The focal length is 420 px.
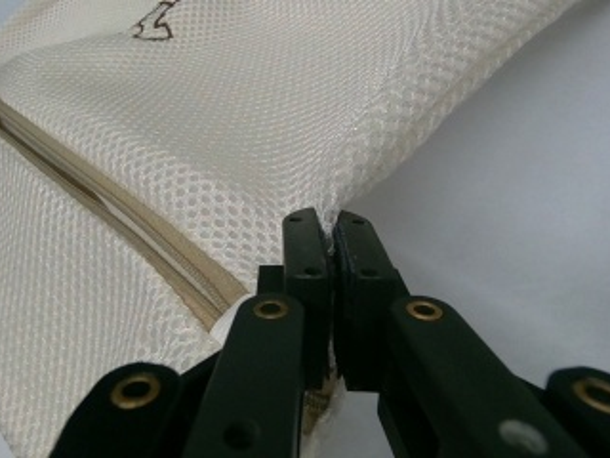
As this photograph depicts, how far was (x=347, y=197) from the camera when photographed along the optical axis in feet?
0.409

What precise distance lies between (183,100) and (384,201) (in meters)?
0.112

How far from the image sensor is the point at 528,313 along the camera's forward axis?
0.144 meters

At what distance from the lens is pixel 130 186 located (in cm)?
15.9

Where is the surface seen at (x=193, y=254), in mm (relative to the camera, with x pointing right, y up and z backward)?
(-36, -8, -132)

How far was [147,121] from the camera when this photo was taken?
0.613 ft

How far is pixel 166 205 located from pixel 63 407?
0.075 metres

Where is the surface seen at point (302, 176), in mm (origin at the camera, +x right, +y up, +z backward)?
(-1, 21, -164)

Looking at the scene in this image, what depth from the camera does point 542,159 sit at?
0.561ft

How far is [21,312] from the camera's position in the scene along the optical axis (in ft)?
0.525

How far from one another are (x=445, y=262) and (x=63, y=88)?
0.664 ft

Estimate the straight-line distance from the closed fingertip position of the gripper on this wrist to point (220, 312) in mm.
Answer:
33

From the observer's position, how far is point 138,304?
13.8 cm

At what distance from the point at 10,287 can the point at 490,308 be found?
189 mm

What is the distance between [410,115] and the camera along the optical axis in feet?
0.415

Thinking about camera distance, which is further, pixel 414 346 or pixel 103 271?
pixel 103 271

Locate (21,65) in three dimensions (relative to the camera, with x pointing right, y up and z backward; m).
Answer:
(-0.165, 0.095, -0.232)

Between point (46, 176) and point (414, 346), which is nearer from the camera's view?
point (414, 346)

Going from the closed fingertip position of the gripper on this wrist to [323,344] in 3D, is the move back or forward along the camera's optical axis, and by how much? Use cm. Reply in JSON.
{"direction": "back", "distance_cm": 3.2}

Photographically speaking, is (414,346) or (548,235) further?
(548,235)

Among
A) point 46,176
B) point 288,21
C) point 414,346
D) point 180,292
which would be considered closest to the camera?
point 414,346

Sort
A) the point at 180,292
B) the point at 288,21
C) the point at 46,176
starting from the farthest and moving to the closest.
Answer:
the point at 288,21, the point at 46,176, the point at 180,292

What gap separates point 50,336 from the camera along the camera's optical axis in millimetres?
150

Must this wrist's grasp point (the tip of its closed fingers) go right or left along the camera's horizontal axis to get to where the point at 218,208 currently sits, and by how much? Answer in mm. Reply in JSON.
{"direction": "left", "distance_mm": 33}

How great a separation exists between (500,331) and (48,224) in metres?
0.179

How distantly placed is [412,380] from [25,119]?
21.0cm

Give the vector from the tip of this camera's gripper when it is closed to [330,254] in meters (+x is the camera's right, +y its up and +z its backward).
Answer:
(0.002, 0.002, 0.014)
